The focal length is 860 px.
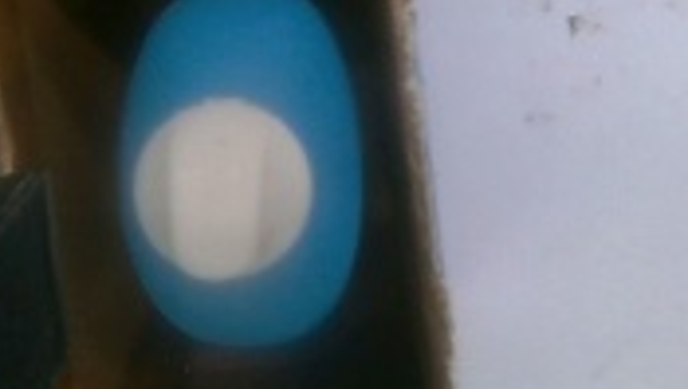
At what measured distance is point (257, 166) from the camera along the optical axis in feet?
0.499

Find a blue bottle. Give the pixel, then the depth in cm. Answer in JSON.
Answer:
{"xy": [237, 166], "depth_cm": 15.1}

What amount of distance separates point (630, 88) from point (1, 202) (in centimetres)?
30.6

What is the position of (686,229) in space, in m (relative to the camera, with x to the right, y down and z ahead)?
(0.140, 0.014, 0.351)

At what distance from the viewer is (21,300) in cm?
8.7

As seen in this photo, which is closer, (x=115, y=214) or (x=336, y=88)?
(x=336, y=88)

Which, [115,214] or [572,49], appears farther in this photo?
[572,49]

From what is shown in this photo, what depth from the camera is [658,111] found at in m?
0.349

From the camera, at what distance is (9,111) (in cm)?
19.8

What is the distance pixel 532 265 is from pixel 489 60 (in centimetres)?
8.6

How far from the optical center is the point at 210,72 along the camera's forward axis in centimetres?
17.7

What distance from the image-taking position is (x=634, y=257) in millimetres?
352

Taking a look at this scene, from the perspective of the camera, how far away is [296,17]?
0.631 ft

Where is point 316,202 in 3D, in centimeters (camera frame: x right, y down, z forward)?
(-0.5, 0.1, 16.7)

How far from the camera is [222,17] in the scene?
7.44 inches

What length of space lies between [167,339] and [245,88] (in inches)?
6.35

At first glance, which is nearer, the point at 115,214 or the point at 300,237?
the point at 300,237

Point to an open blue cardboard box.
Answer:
(395, 76)

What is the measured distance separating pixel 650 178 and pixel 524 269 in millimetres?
63
